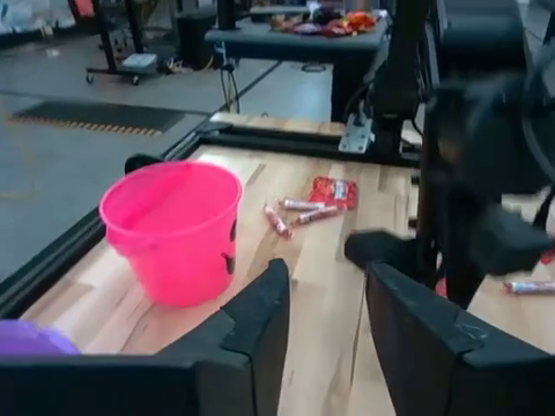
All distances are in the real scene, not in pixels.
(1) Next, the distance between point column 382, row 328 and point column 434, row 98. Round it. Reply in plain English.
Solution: Just about 9 inches.
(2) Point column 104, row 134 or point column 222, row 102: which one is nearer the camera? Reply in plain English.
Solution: Point column 104, row 134 is closer.
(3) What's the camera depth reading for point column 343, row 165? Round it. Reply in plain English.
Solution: 27 inches or so.
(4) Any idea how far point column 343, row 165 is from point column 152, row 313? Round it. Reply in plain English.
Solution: Around 17 inches.
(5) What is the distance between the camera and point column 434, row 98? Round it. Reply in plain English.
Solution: I'd estimate 11 inches.
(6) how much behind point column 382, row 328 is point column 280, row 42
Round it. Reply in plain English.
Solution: Approximately 34 inches.
